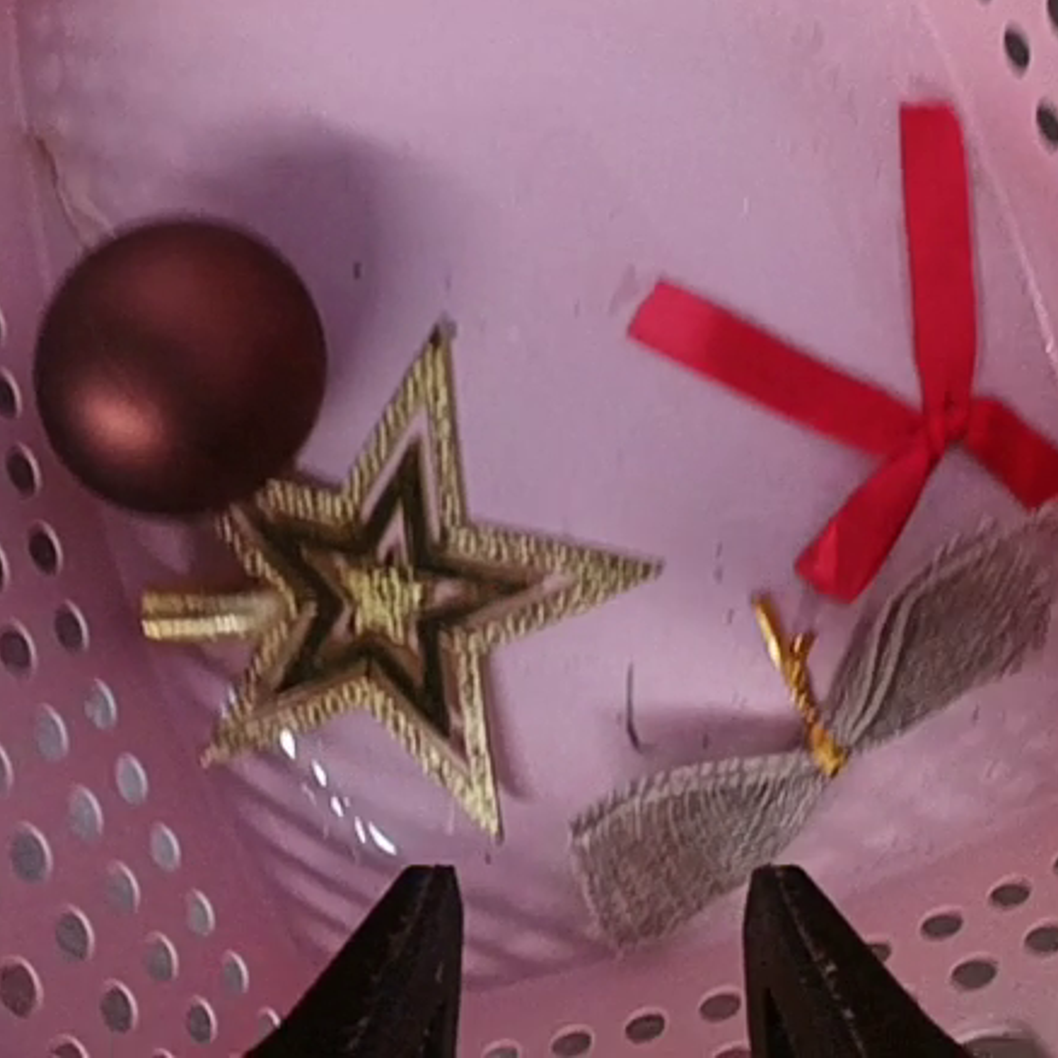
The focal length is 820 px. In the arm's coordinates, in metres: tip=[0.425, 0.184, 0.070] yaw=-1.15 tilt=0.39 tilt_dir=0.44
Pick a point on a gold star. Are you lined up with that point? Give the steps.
Gold star: at (380, 605)
Going straight down, the gripper lands at: (604, 756)
Error right in the image: about -0.041 m
Error up in the image: about 0.029 m
Image right, in the arm's axes = (cos(yaw), sin(yaw)) = (cos(-1.15), sin(-1.15)) = (0.408, -0.913)
Image up, in the arm's axes = (-sin(yaw), cos(yaw)) = (0.913, 0.408)
Move = error right * image right + error up * image up = -0.041 * (0.408, -0.913) + 0.029 * (0.913, 0.408) = (0.010, 0.049) m
New position = tip + move = (0.425, 0.184) + (0.010, 0.049) = (0.435, 0.233) m
Distance to move = sqrt(0.010^2 + 0.049^2) = 0.050 m
Lined up (within 0.02 m)? 0.050 >= 0.02, so no
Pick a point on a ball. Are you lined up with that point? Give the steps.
Ball: at (182, 334)
Going straight down, the gripper lands at: (604, 756)
Error right in the image: about -0.061 m
Error up in the image: about 0.075 m
Image right, in the arm's axes = (cos(yaw), sin(yaw)) = (cos(-1.15), sin(-1.15)) = (0.408, -0.913)
Image up, in the arm's axes = (-sin(yaw), cos(yaw)) = (0.913, 0.408)
Move = error right * image right + error up * image up = -0.061 * (0.408, -0.913) + 0.075 * (0.913, 0.408) = (0.044, 0.086) m
New position = tip + move = (0.425, 0.184) + (0.044, 0.086) = (0.469, 0.270) m
Distance to move = sqrt(0.044^2 + 0.086^2) = 0.097 m
Lined up (within 0.02 m)? 0.097 >= 0.02, so no
